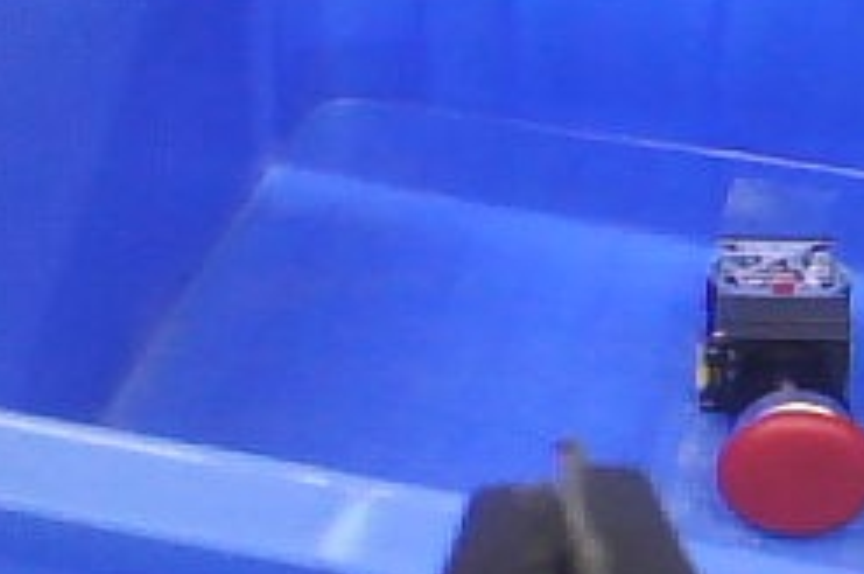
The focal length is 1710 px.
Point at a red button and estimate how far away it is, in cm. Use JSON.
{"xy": [799, 463], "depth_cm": 37.9}
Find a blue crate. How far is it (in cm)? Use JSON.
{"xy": [5, 369], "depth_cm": 36.9}
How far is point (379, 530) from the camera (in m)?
0.198
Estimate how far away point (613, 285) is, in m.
0.460
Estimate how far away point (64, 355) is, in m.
0.396
